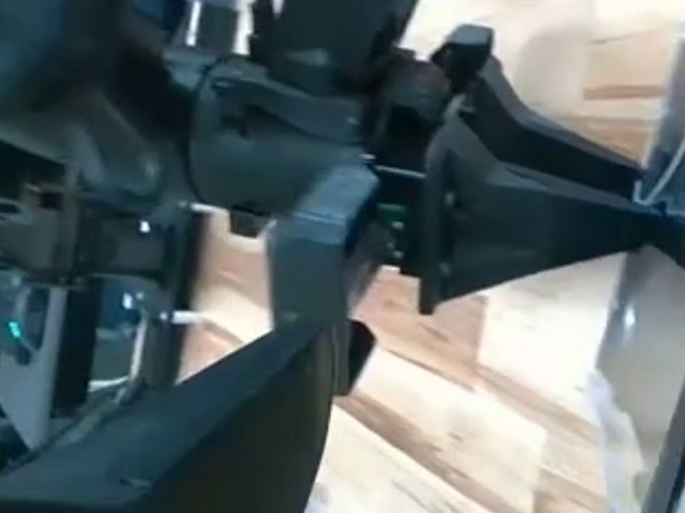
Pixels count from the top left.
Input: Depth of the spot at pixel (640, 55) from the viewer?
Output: 24.5cm
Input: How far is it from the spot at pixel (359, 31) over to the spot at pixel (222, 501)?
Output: 15.7cm
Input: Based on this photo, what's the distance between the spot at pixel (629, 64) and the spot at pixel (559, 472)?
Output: 15.9cm
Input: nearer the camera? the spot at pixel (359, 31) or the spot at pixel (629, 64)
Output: The spot at pixel (359, 31)
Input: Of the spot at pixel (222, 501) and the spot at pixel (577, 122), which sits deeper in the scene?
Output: The spot at pixel (577, 122)
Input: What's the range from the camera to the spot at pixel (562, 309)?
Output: 27.0cm
